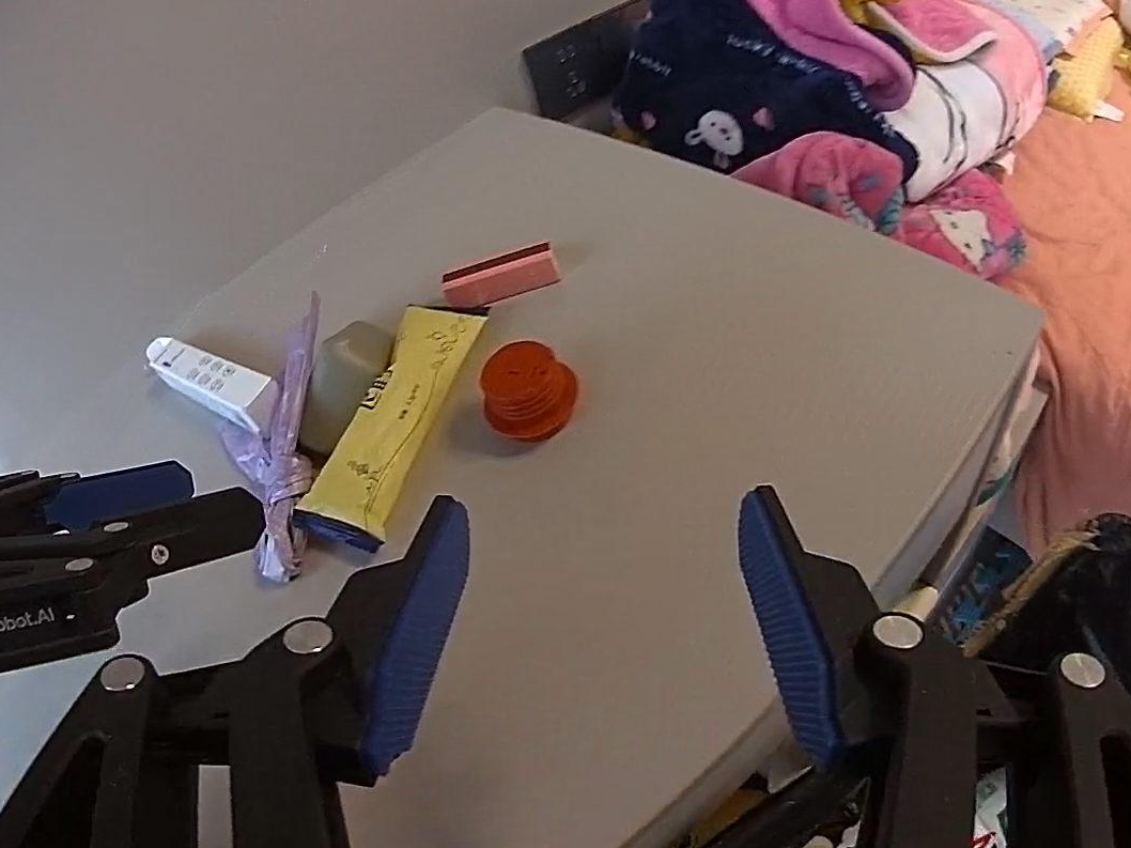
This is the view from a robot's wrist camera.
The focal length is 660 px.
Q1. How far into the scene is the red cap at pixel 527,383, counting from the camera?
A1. The camera is 27.7 centimetres from the red cap at pixel 527,383.

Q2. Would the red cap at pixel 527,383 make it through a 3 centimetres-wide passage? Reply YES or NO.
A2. NO

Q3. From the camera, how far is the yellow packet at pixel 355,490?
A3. Roughly 26.9 centimetres from the viewpoint.

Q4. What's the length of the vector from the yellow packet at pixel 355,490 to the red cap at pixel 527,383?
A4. About 9.1 centimetres.

